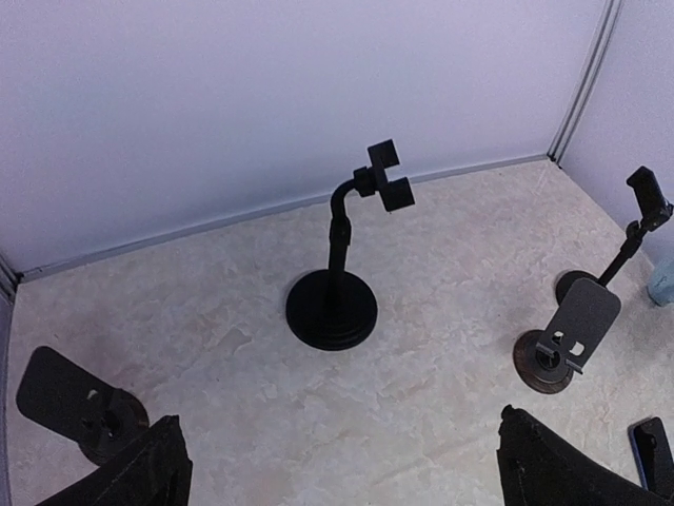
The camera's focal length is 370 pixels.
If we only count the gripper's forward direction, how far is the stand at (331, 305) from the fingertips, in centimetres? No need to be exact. around 31 centimetres
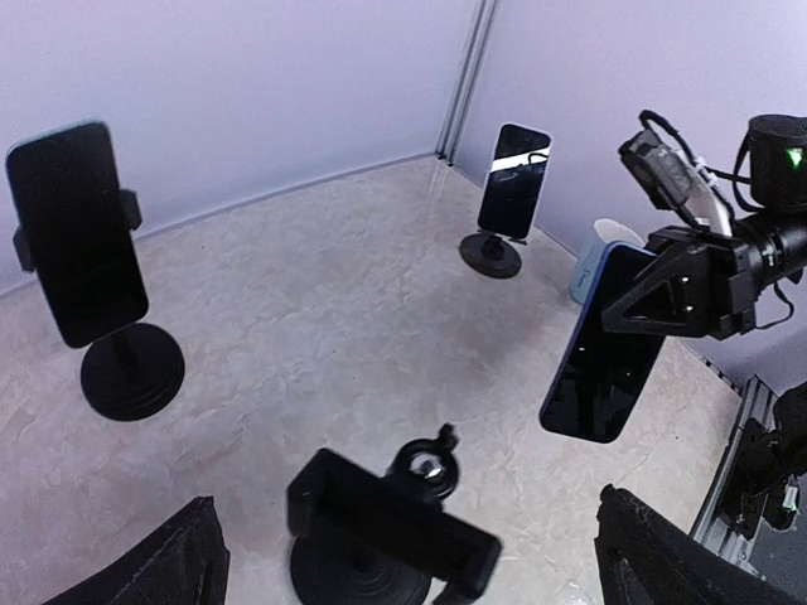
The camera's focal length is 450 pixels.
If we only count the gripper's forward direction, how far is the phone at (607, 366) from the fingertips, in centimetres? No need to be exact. around 18 centimetres
